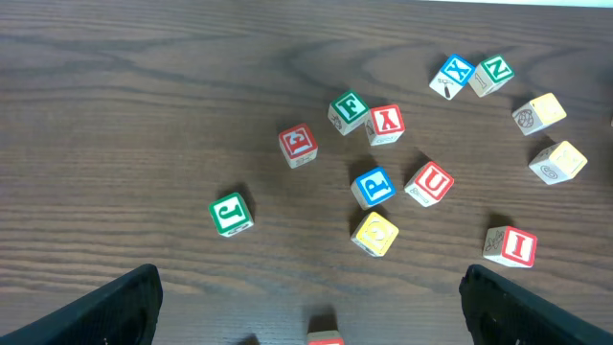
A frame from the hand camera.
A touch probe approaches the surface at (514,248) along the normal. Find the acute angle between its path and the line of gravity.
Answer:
about 1 degree
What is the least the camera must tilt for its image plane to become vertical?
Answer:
about 74 degrees
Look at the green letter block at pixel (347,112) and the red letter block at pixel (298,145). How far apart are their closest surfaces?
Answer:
about 3.2 centimeters
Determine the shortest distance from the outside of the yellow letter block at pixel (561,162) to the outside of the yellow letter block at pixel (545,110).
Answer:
about 2.0 centimeters
